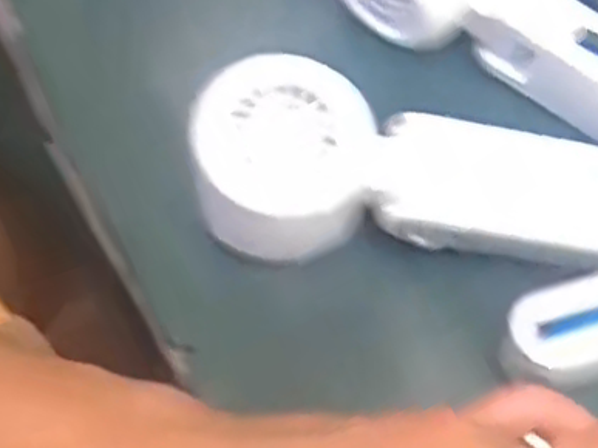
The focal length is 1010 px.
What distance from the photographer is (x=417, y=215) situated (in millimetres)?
340

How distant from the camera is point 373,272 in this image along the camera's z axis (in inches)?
14.08

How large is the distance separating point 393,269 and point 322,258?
0.025m

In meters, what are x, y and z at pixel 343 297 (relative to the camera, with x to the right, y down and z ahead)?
(0.016, 0.026, 0.364)

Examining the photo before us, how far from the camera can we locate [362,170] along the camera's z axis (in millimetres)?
337

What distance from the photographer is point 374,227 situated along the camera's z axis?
346 mm

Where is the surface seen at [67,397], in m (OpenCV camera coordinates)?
(-0.068, 0.051, 0.307)

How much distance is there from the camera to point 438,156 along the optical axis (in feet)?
1.162

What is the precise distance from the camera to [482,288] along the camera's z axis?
1.161 feet

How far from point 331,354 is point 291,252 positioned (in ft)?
0.151

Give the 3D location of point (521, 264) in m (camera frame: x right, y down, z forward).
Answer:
(0.078, 0.014, 0.348)

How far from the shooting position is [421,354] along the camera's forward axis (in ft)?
1.211

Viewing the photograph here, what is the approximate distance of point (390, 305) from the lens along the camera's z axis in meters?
0.363

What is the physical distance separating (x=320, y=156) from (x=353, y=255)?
41 mm

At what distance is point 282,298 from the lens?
36.8cm

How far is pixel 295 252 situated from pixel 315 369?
5.1 centimetres

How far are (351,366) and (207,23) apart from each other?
0.616ft
